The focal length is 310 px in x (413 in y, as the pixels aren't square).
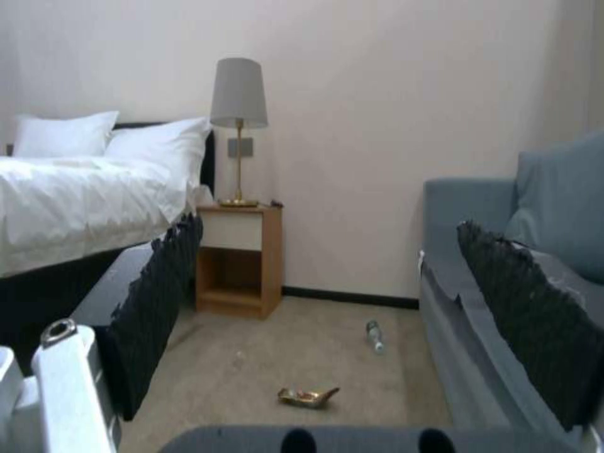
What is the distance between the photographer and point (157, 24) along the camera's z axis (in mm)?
2046

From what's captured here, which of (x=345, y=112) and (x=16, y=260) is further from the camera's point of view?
(x=345, y=112)

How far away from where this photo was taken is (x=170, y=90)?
208.2 cm

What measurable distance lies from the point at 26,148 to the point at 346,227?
7.246 ft

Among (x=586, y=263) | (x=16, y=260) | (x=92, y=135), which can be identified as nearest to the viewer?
(x=16, y=260)

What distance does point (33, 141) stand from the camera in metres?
2.08

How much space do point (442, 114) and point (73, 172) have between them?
5.705 ft

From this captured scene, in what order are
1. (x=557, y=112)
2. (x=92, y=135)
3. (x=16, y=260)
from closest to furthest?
(x=16, y=260), (x=557, y=112), (x=92, y=135)

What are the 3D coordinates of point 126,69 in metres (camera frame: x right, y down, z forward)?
(-1.232, -0.832, 2.140)

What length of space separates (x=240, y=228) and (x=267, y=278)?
0.804 ft

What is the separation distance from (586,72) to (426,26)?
786mm

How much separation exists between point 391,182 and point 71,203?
1.52 m

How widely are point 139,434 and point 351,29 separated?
5.802ft

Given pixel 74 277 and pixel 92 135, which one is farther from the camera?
pixel 92 135

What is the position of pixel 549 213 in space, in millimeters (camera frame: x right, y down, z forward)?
(982, -40, 1204)

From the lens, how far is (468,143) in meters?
1.69

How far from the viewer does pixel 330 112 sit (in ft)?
6.10

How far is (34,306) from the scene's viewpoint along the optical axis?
3.065 feet

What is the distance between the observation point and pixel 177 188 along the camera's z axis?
141.4 cm

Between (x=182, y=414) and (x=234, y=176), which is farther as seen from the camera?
(x=234, y=176)

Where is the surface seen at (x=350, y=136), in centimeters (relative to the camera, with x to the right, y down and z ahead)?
(28.9, -41.1, 184.2)

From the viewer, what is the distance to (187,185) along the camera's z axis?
1457 millimetres

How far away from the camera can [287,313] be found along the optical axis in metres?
1.71
